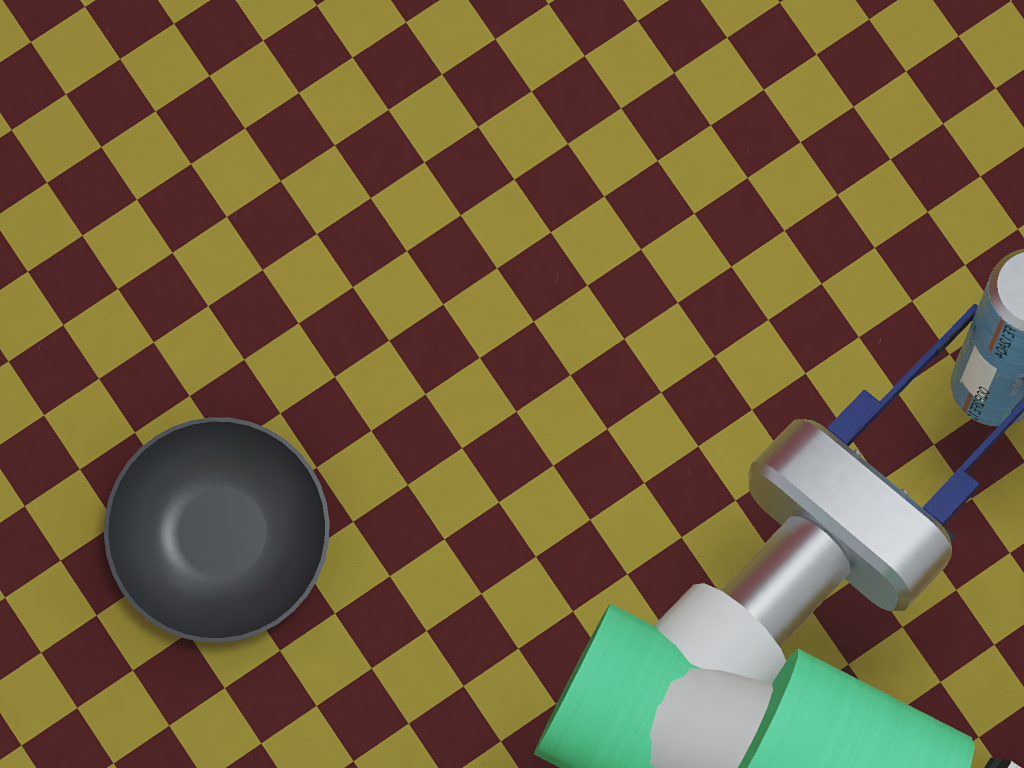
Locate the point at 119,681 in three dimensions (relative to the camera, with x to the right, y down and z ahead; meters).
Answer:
(-0.275, 0.208, 1.794)

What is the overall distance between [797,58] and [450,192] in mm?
269

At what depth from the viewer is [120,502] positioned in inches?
70.03

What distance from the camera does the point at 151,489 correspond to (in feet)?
5.891

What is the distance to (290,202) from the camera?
6.014 ft

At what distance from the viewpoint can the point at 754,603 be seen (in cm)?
137.1

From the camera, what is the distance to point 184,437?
1787mm

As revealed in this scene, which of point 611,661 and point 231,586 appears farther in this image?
point 231,586

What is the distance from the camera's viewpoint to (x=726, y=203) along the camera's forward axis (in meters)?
1.835

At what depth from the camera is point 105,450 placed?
1.812 meters

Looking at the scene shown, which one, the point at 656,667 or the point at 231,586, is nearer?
the point at 656,667

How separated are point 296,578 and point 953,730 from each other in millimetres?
631

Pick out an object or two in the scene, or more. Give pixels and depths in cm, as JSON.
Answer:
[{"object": "bowl", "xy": [216, 529], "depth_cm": 180.2}]

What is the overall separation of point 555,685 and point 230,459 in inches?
10.95

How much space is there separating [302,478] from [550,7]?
0.386 meters

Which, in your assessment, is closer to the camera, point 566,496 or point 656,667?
point 656,667

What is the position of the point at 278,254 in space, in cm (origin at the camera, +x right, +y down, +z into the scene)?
(-16.7, -9.2, 182.9)

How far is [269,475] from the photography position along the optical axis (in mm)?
1801
